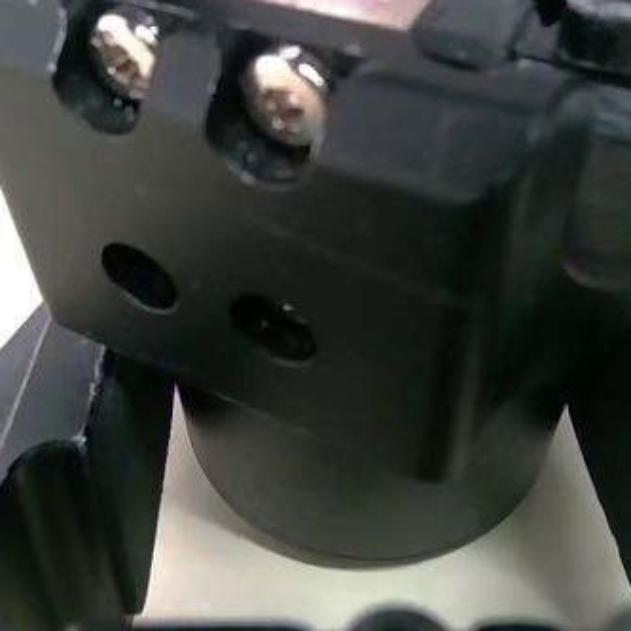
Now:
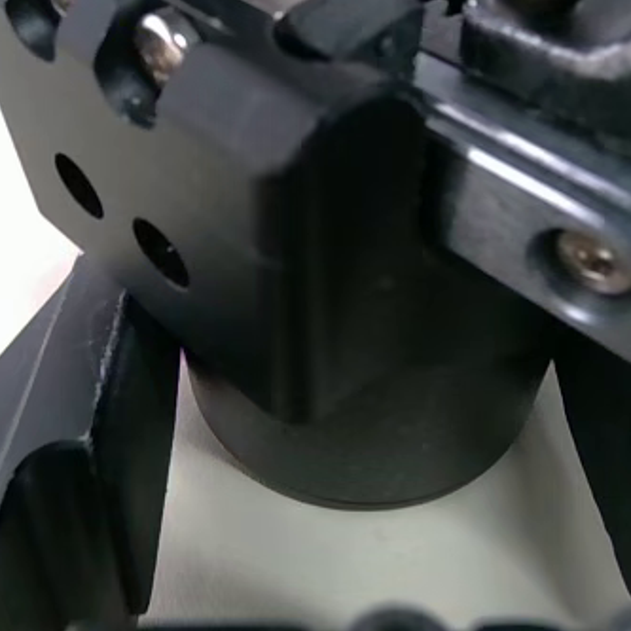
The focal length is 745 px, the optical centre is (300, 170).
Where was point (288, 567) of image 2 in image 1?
out of view
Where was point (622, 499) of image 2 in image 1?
on the gripper
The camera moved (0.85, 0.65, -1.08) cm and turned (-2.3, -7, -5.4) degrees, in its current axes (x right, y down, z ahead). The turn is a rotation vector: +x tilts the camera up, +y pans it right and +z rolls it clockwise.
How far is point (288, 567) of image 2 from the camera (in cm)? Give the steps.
Same point in image 1: out of view, so can't triangulate
Depth by eye ≈ 8.3 cm
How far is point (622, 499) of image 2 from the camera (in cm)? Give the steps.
Same point in image 1: it moves with the camera, so can't triangulate
Depth by eye ≈ 7.1 cm
